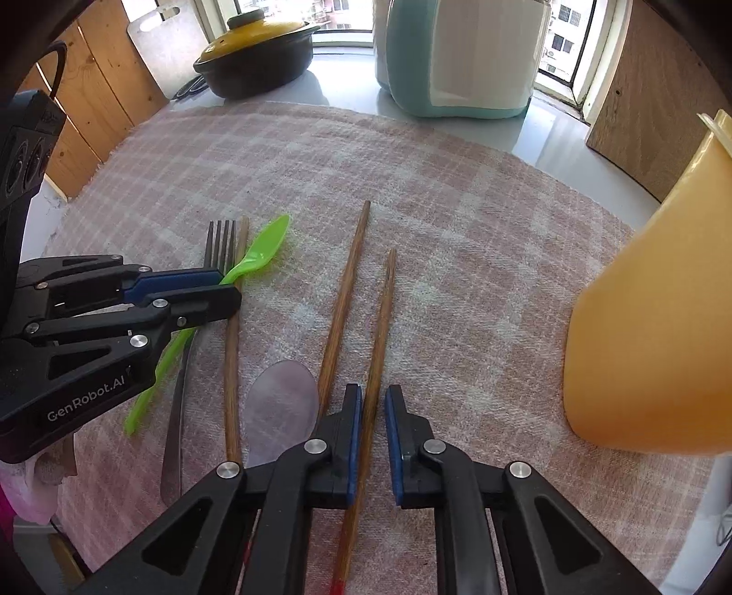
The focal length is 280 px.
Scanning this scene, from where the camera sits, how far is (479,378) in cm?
12.6

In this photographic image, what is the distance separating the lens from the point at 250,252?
15.1cm

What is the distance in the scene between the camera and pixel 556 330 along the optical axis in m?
0.131

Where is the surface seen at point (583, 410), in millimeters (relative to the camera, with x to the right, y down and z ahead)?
(101, 43, 98)

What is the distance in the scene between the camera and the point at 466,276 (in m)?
0.145

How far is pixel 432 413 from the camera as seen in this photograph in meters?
0.123

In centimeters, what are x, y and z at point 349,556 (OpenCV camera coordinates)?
(-0.9, 11.4, 9.9)

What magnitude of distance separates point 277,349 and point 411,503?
0.325 feet

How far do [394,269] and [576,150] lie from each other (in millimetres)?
253

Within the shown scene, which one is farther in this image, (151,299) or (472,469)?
(151,299)

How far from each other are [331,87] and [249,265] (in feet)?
0.831

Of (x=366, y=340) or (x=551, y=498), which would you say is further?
(x=366, y=340)

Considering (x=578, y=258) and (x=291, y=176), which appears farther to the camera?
(x=291, y=176)

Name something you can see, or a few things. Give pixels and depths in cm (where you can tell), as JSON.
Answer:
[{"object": "translucent purple spoon", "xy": [284, 408], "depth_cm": 12.7}, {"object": "yellow cup", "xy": [659, 330]}]

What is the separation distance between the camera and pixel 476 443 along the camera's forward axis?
116mm

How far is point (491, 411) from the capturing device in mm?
120

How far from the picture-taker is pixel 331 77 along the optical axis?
254mm

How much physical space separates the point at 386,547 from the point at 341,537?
0.022 meters
